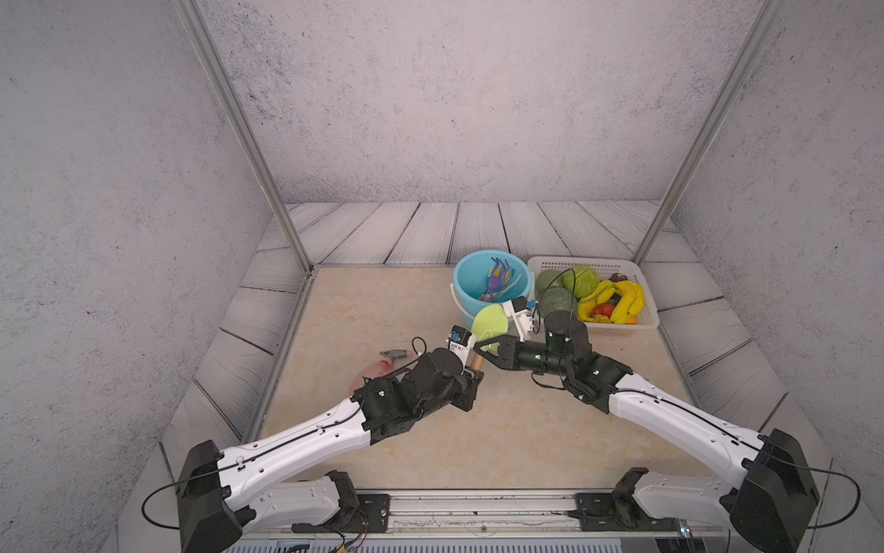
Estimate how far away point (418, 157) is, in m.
0.972
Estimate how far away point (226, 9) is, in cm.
72.7
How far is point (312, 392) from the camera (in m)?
0.947
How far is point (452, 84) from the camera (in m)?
0.839
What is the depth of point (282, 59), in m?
0.793
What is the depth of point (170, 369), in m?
0.667
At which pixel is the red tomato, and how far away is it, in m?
(607, 310), 0.992 m
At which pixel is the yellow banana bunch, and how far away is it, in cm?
(631, 302), 97.4 cm
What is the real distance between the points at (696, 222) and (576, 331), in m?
0.677
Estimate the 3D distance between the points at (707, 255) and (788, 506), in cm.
69.3
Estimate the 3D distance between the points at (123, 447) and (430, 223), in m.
0.872
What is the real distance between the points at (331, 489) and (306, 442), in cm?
24.2
